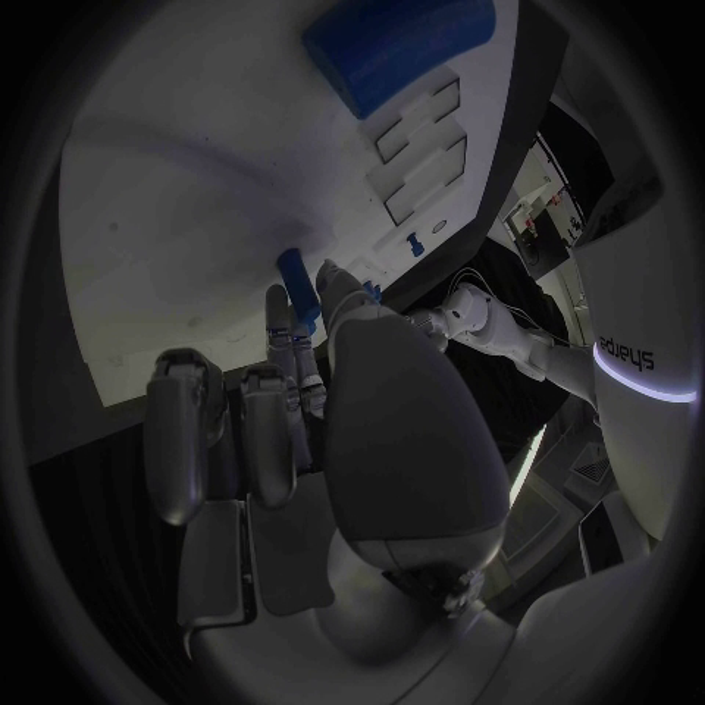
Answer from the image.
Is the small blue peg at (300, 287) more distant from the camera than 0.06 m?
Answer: Yes.
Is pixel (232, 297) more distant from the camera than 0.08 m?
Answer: Yes.
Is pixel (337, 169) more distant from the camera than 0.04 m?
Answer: Yes.
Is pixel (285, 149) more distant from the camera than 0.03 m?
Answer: Yes.
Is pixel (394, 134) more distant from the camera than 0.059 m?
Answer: Yes.
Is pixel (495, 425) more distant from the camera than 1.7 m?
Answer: No.
